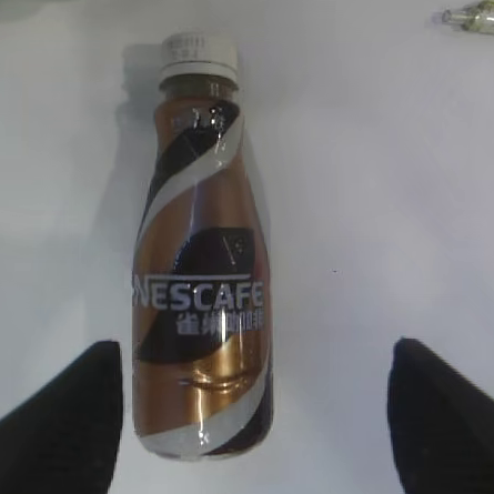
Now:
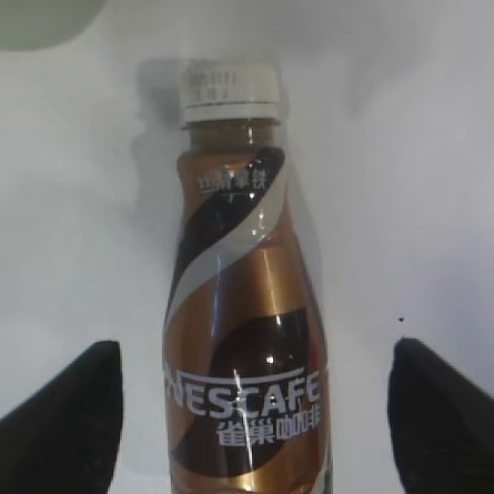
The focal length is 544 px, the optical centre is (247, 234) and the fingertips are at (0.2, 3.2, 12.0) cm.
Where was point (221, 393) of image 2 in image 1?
[181, 288]
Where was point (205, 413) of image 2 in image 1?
[167, 307]
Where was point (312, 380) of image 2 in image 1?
[257, 288]
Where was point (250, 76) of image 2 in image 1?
[215, 43]
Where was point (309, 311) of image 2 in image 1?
[256, 235]
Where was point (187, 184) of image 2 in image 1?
[161, 128]
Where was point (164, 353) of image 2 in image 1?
[135, 268]
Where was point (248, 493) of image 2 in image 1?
[199, 377]
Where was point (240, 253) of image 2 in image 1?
[204, 176]
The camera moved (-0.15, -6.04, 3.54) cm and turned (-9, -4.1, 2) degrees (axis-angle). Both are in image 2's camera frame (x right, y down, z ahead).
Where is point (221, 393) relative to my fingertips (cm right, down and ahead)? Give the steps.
In image 1: (181, 288)
Lens distortion: small
Without the rotation = (181, 288) rotated by (9, 4.1, -2) degrees = (221, 204)
Disparity in y = 204 - 393 = -189 px
Pixels from centre = 204 - 234 = -30 px
Depth = (focal length × move down - pixels from centre × move ahead) / disparity = (544 × (-6.04) - (-30) × 3.54) / (-189) = (-3285.76 - (-106.2)) / (-189) = -3179.56 / (-189) = 16.8 cm
Right of the camera = (x - centre x) × depth / focal length = (221 - 247) × 16.8 / 544 = -0.8 cm
Down from the camera = (y - centre y) × depth / focal length = (393 - 234) × 16.8 / 544 = 4.9 cm
Offset = (right, down, depth) - fingertips = (-0.8, 4.9, 16.8) - (0.2, 3.2, 12.0) = (-1.0, 1.7, 4.8) cm
Is that point where the fingertips would close? no
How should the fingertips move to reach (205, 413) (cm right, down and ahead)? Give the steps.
In image 1: (167, 307)
Lens distortion: small
Without the rotation = (167, 307) rotated by (9, 4.1, -2) degrees = (208, 223)
Disparity in y = 223 - 413 = -190 px
Pixels from centre = 223 - 234 = -11 px
Depth = (focal length × move down - pixels from centre × move ahead) / disparity = (544 × (-6.04) - (-11) × 3.54) / (-190) = (-3285.76 - (-38.94)) / (-190) = -3246.82 / (-190) = 17.1 cm
Right of the camera = (x - centre x) × depth / focal length = (205 - 247) × 17.1 / 544 = -1.3 cm
Down from the camera = (y - centre y) × depth / focal length = (413 - 234) × 17.1 / 544 = 5.6 cm
Offset = (right, down, depth) - fingertips = (-1.3, 5.6, 17.1) - (0.2, 3.2, 12.0) = (-1.5, 2.4, 5.1) cm
Is that point where the fingertips would close? no
